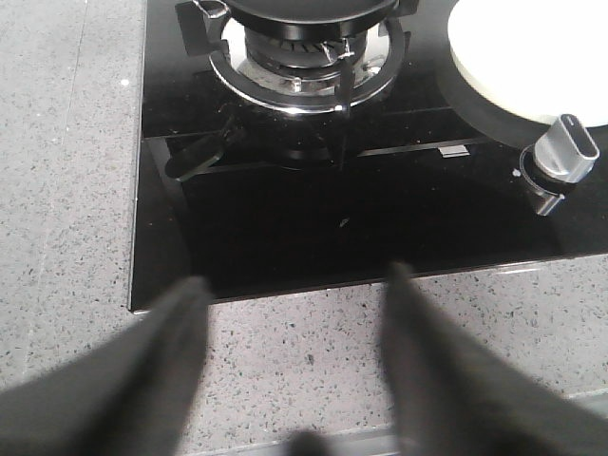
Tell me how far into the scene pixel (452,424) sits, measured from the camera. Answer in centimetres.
That's 8.0 cm.

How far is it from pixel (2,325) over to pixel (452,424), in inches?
It comes to 11.9 in.

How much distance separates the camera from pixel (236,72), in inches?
Somewhere near 15.6 in.

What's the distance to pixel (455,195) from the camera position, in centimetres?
Roughly 34.3 cm.

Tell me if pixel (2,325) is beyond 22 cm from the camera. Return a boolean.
true

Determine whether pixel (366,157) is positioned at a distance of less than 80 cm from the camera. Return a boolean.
true

